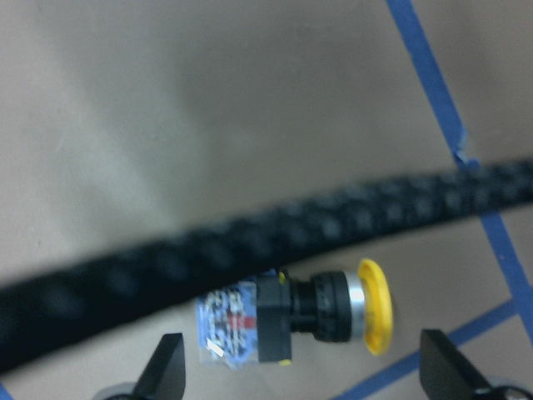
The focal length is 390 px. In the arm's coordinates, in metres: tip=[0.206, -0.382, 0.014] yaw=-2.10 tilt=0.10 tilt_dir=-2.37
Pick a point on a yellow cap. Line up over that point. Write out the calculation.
Yellow cap: at (378, 304)
Where the gripper would land: (298, 339)
Error right in the image ≈ 0.033 m
Error up in the image ≈ 0.015 m
Image right, in the arm's axes = (cos(yaw), sin(yaw)) = (cos(-2.10), sin(-2.10)) = (-0.505, -0.863)
Image up, in the arm's axes = (-sin(yaw), cos(yaw)) = (0.863, -0.505)
Move = error right × image right + error up × image up = 0.033 × (-0.505, -0.863) + 0.015 × (0.863, -0.505) = (-0.004, -0.036) m
New position = tip + move = (0.206, -0.382) + (-0.004, -0.036) = (0.202, -0.418) m
Length of the move = √((-0.004)² + (-0.036)²) = 0.036 m
Lined up to begin with (within 0.02 m)? 0.036 ≥ 0.02, so no
